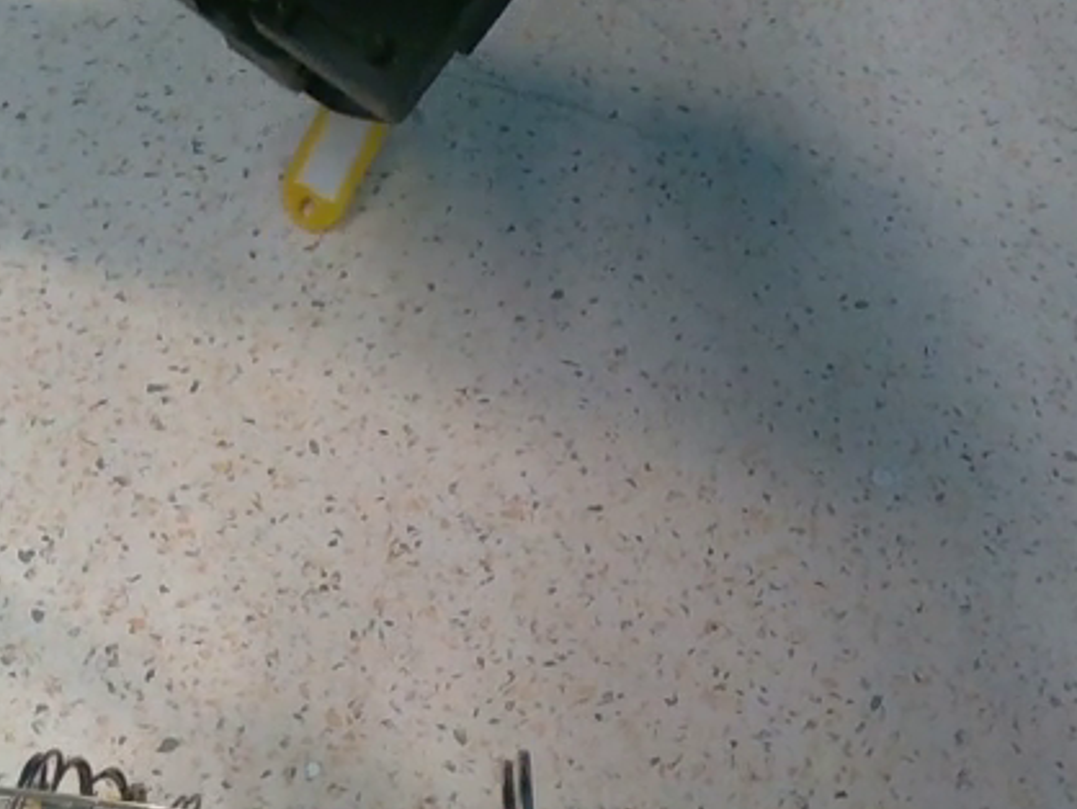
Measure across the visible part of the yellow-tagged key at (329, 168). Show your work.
True span ≈ 2.0 cm
Endpoints: (298, 152), (359, 184)
Span in the image = √((359 − 298)² + (184 − 152)²) = 69 px
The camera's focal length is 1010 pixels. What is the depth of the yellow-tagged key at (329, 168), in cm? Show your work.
Distance = focal length × true span / span in the image = 1010 × 2.0 / 69 = 29.3 cm
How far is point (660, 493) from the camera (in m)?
0.30
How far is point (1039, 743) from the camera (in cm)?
29.1
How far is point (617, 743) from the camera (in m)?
0.27
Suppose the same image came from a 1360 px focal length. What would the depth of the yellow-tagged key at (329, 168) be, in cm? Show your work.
Distance = focal length × true span / span in the image = 1360 × 2.0 / 69 = 39.4 cm
